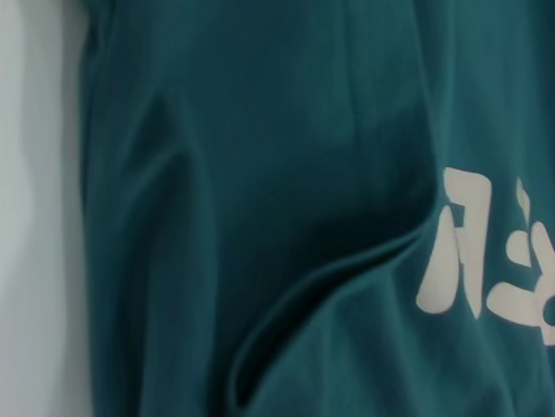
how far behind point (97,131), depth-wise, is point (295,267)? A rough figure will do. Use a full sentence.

Subtracting the depth of point (97,131) from that of point (295,267) gives 0.05 m.

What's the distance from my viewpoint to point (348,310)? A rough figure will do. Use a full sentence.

From the lens, point (348,310) is about 0.23 m away.

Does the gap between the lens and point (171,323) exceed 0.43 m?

no

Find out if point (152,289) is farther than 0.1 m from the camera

yes

